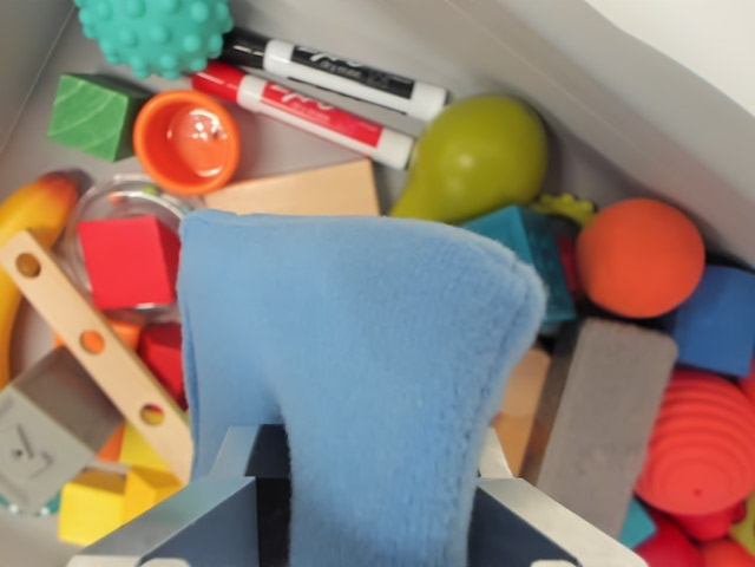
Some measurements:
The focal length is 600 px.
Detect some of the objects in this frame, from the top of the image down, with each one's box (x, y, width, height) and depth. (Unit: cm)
1. teal spiky ball: [76, 0, 156, 79], 26.8 cm
2. black dry-erase marker: [221, 28, 228, 94], 31.0 cm
3. red dry-erase marker: [192, 61, 222, 108], 31.7 cm
4. green wooden block: [48, 74, 103, 88], 29.2 cm
5. orange cup: [133, 91, 108, 105], 32.9 cm
6. green plastic pear: [392, 96, 155, 127], 27.3 cm
7. orange ball: [577, 198, 128, 120], 28.2 cm
8. red cube: [78, 215, 102, 94], 31.1 cm
9. wooden strip with holes: [0, 232, 192, 250], 32.2 cm
10. gray wooden block: [523, 319, 154, 218], 30.0 cm
11. red cube: [138, 324, 48, 85], 33.3 cm
12. gray wooden block: [0, 347, 123, 166], 30.2 cm
13. red ridged ball: [636, 370, 119, 145], 30.7 cm

